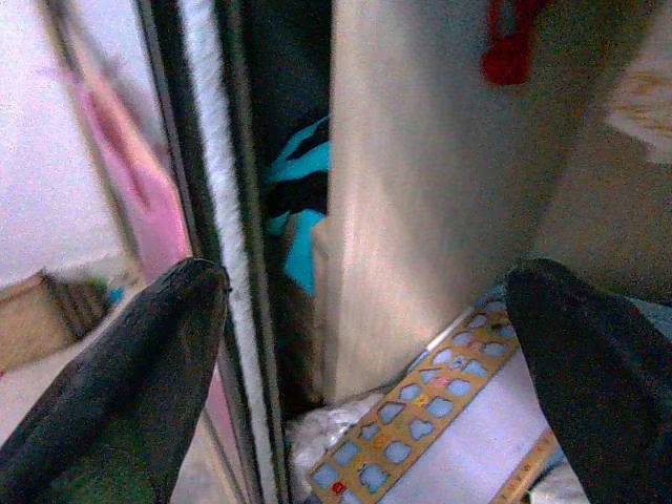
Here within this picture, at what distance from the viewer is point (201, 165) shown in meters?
0.204

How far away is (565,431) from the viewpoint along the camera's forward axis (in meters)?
0.079

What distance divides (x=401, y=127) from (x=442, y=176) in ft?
0.321

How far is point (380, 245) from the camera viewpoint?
43.9 cm

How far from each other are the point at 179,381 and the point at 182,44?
0.144 meters

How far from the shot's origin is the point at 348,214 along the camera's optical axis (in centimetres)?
38.3

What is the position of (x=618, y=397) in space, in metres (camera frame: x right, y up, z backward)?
(0.044, -0.023, -0.065)

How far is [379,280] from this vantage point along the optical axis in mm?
473

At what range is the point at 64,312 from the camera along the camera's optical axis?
109.1 cm

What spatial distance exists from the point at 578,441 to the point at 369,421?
0.527 metres

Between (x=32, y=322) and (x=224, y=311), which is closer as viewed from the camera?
(x=224, y=311)

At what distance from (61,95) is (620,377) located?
3.775 feet

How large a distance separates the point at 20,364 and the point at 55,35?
2.411 ft

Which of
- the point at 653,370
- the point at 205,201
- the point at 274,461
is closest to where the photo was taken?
the point at 653,370

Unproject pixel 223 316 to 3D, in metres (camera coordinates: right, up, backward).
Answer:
(-0.027, -0.017, -0.103)

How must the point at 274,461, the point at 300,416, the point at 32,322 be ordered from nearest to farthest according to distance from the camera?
the point at 274,461 → the point at 300,416 → the point at 32,322

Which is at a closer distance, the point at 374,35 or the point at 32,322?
the point at 374,35

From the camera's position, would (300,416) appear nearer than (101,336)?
No

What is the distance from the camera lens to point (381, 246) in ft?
1.449

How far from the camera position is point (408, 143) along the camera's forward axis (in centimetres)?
38.4

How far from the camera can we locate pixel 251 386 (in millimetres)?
331

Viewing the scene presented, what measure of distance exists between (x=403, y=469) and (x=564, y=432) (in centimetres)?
49.0

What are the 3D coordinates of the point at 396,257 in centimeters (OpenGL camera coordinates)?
(6.6, -1.1, -47.0)
